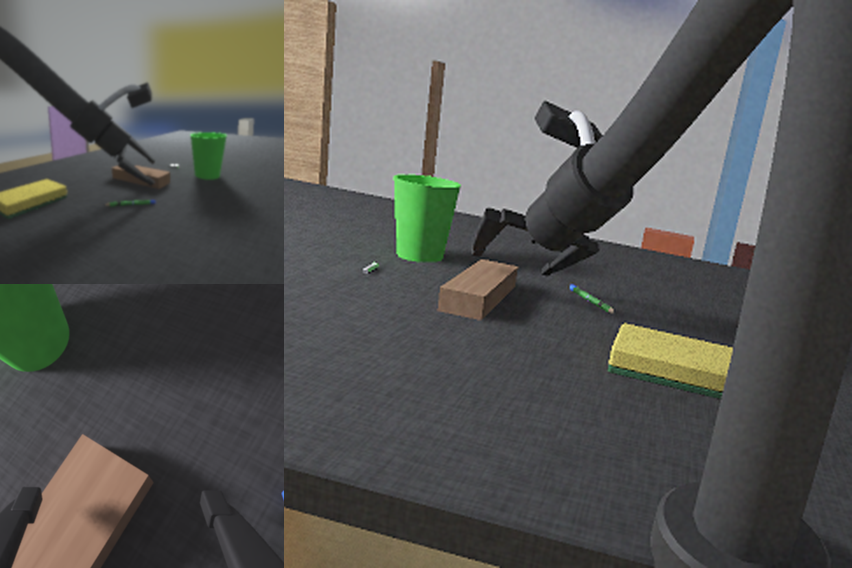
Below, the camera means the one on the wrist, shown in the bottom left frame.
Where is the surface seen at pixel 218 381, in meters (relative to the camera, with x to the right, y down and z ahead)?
(0.049, -0.029, 0.197)

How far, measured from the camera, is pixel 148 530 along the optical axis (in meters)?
0.17

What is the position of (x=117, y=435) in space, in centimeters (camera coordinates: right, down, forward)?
(-1.6, 0.6, 19.5)

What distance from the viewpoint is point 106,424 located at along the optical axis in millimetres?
198

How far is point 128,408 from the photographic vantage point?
200mm

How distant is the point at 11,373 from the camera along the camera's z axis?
225mm

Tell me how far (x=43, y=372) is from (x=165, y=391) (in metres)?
0.10

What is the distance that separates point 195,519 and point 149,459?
4.3 centimetres

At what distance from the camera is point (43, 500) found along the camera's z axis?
0.16 m

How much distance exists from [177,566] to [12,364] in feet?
0.58

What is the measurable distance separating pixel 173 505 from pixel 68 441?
81 mm

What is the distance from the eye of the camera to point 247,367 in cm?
19.7

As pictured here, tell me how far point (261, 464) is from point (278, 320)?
9.9 centimetres

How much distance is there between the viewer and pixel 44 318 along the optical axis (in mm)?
185

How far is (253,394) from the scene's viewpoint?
191 mm

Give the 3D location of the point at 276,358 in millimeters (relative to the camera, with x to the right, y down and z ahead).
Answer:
(85, -43, 196)

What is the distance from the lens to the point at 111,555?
0.559 ft
